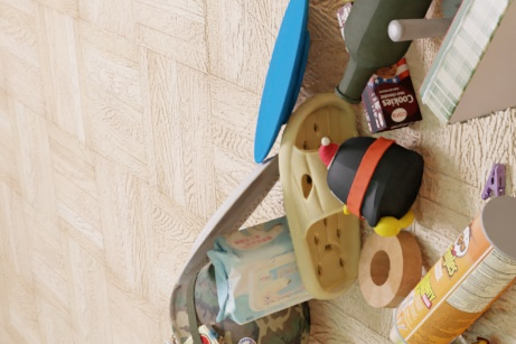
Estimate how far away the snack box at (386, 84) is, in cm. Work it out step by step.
Endpoints: (350, 3), (382, 133)
Physical size ≈ 14.8 cm
Apparent size = √((382 − 350)² + (133 − 3)²) = 134 px
Focal length ≈ 1030 px
Distance = focal length × physical size ÷ apparent size = 1030 × 14.8 ÷ 134 = 113.8 cm
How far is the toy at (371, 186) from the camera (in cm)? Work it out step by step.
Endpoints: (321, 162), (424, 162)
Physical size ≈ 11.5 cm
Apparent size = 424 − 321 = 103 px
Distance = focal length × physical size ÷ apparent size = 1030 × 11.5 ÷ 103 = 115.0 cm
